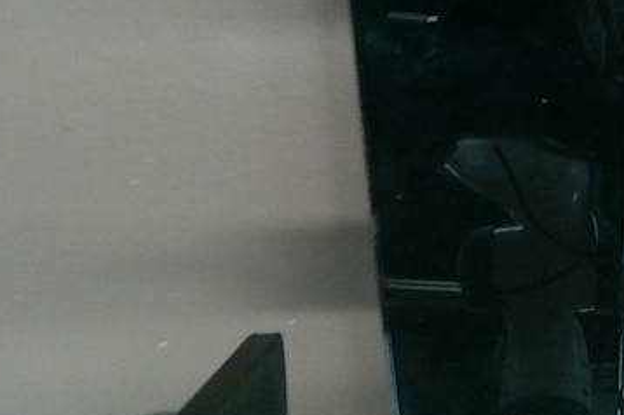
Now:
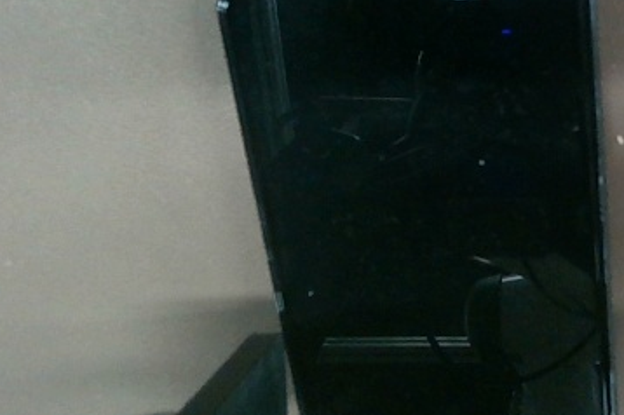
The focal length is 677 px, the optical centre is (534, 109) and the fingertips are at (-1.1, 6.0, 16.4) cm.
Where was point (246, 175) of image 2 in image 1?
[355, 105]
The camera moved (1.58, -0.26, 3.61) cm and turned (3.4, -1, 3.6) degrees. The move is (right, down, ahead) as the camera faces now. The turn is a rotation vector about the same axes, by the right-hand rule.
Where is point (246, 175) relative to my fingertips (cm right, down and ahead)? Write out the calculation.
Match in image 1: (355, 105)
Lens distortion: small
With the camera's turn undone = (355, 105) rotated by (-3.4, 1, -3.6) degrees = (369, 156)
Parallax in x = 369 − 246 = 123 px
Pixels from centre = 369 − 534 = -165 px
Depth = (focal length × move right − pixels from centre × move ahead) / parallax = (677 × 1.58 − (-165) × 3.61) / 123 = (1069.66 − (-595.65)) / 123 = 1665.31 / 123 = 13.5 cm
Right of the camera = (x − centre x) × depth / focal length = (246 − 534) × 13.5 / 677 = -5.7 cm
Down from the camera = (y − centre y) × depth / focal length = (175 − 109) × 13.5 / 677 = 1.3 cm
Offset = (right, down, depth) − fingertips = (-5.7, 1.3, 13.5) − (-1.1, 6.0, 16.4) = (-4.6, -4.7, -2.9) cm
If I closed now, would that point be between the fingertips? no
